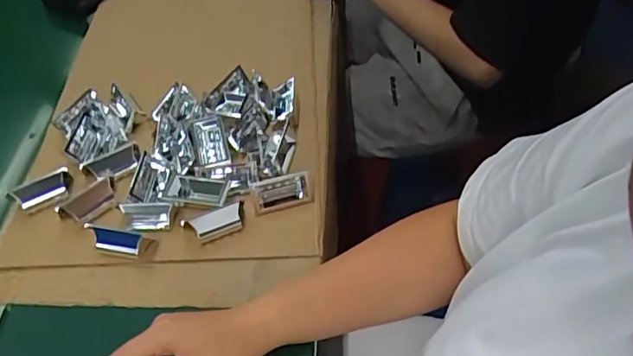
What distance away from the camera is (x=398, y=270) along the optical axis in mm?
476

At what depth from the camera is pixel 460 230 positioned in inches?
18.62

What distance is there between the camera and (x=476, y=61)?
2.301ft

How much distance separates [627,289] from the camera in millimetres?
250

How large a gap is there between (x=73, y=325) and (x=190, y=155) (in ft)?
0.742

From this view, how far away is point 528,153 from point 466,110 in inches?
20.89

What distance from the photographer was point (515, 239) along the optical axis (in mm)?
351

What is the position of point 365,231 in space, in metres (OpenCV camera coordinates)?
(0.113, 0.123, 1.236)

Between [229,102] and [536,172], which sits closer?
[536,172]

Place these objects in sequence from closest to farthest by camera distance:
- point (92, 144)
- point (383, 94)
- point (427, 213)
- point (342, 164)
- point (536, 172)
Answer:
point (536, 172) → point (427, 213) → point (92, 144) → point (383, 94) → point (342, 164)

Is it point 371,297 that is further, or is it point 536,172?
point 371,297

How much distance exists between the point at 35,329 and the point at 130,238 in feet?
0.381

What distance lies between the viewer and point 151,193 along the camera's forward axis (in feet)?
2.049

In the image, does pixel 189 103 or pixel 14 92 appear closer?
pixel 189 103

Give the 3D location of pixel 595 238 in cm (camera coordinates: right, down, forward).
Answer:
(15.0, 3.2, 28.6)

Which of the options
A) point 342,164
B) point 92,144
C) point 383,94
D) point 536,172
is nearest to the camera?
point 536,172

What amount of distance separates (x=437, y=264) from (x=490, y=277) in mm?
99

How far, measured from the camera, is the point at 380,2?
1.009 meters

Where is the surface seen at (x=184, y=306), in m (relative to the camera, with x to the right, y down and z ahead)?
(-0.125, 0.122, 0.506)

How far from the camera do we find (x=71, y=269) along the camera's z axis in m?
0.529

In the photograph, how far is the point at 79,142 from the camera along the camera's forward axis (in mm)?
654

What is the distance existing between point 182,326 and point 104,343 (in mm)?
130

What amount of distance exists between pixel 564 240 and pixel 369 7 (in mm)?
772
